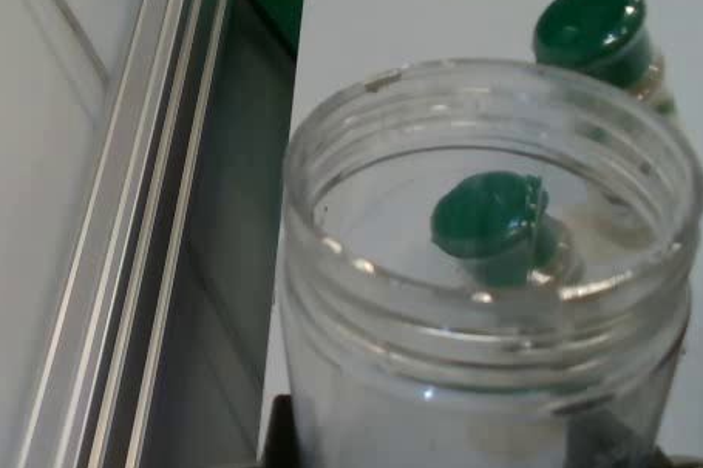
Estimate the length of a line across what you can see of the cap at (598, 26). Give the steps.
True span ≈ 3.6 cm
Edge pixels: (546, 11), (651, 43)
Span in the image = √((651 - 546)² + (43 - 11)²) = 110 px
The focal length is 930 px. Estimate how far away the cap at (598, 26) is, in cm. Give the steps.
Depth = focal length × true span / span in the image = 930 × 3.6 / 110 = 30.4 cm
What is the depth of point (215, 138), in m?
0.87
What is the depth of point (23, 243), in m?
0.63
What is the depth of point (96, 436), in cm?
52.4
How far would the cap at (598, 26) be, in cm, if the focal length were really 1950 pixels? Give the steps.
Depth = focal length × true span / span in the image = 1950 × 3.6 / 110 = 63.8 cm
